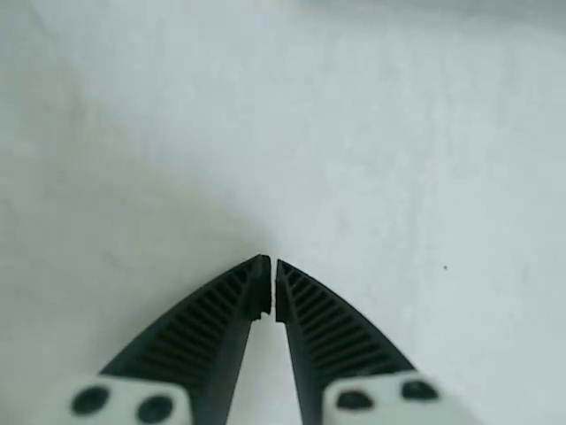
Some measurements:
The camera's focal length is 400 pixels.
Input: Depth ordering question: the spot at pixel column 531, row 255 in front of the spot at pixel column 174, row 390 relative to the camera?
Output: No.
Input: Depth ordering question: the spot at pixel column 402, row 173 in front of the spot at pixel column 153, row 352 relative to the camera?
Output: No.
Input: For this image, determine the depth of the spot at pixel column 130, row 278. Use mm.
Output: Approx. 126 millimeters.
